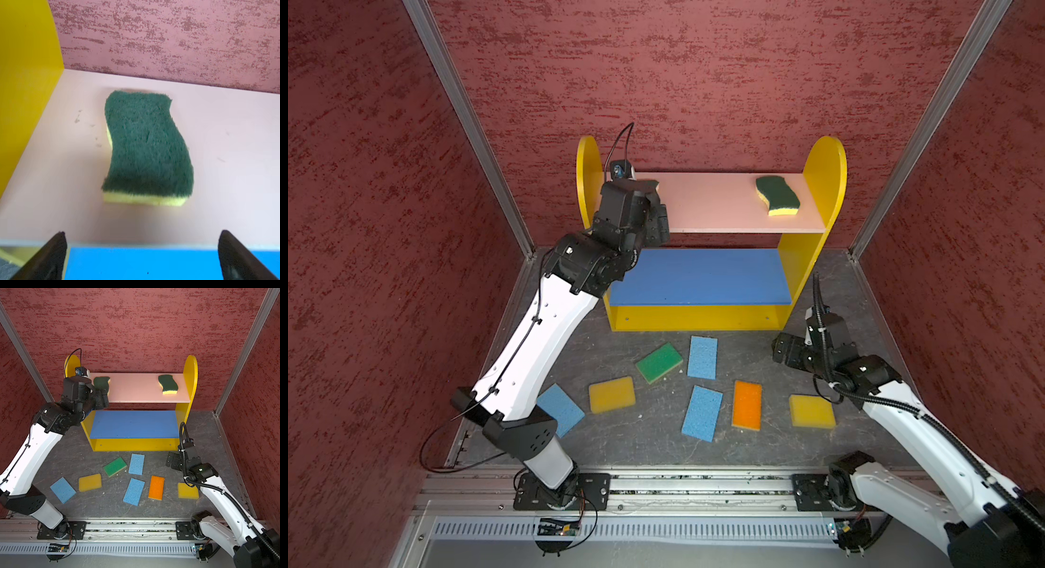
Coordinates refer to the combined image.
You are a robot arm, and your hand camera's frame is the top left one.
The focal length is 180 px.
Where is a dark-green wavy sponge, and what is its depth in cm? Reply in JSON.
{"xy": [148, 146], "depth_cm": 15.1}
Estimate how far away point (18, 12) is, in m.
0.140
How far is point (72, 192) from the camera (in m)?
0.142
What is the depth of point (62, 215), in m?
0.131
